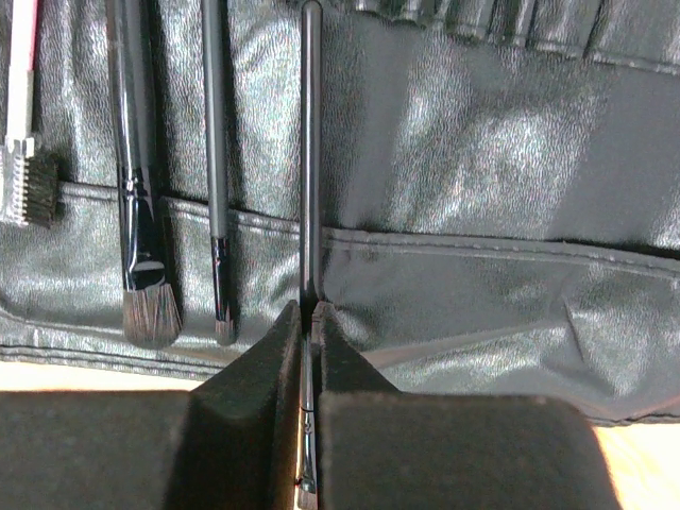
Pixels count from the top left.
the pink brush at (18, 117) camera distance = 5.2 in
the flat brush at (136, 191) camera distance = 5.5 in
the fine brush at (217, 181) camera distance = 5.5 in
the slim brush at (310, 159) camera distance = 5.3 in
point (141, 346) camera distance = 6.2 in
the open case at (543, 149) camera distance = 5.8 in
